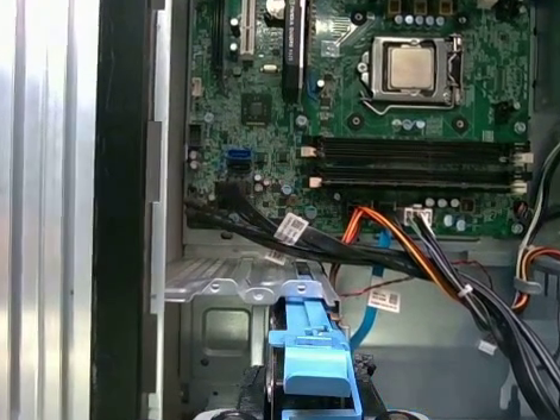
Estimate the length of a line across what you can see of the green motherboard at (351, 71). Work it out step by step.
Physical size ≈ 24.4 cm
Edges: (190, 68), (530, 75)
Size in the image = sqrt((530 - 190)^2 + (75 - 68)^2) = 340 px
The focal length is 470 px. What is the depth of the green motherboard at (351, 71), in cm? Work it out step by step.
Depth = focal length * physical size / size in the image = 470 * 24.4 / 340 = 33.7 cm
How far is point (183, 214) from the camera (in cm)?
33.5
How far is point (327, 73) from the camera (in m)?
0.336
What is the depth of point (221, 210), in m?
0.309
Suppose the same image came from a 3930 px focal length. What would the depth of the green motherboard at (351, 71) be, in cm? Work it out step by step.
Depth = focal length * physical size / size in the image = 3930 * 24.4 / 340 = 282.0 cm
